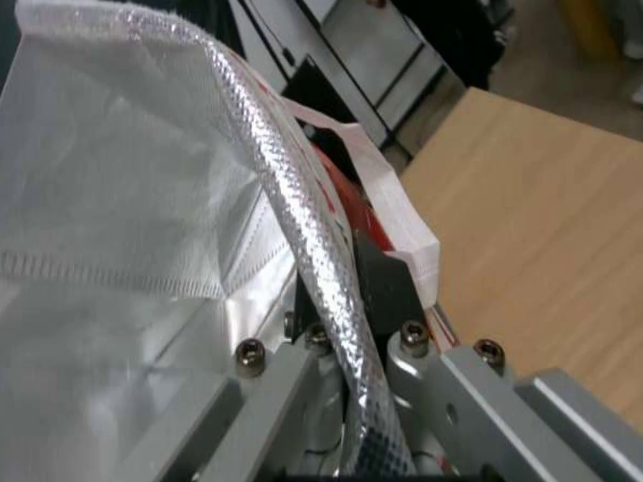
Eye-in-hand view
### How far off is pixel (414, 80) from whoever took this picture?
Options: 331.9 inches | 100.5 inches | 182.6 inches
100.5 inches

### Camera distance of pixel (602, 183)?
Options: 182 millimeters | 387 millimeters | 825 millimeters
387 millimeters

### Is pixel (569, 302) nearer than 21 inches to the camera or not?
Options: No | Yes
Yes

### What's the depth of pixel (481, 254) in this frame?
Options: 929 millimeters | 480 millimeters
480 millimeters

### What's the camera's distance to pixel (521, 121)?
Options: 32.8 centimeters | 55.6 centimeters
55.6 centimeters

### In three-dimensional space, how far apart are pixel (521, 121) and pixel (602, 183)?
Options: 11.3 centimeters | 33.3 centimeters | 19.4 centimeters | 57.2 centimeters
19.4 centimeters

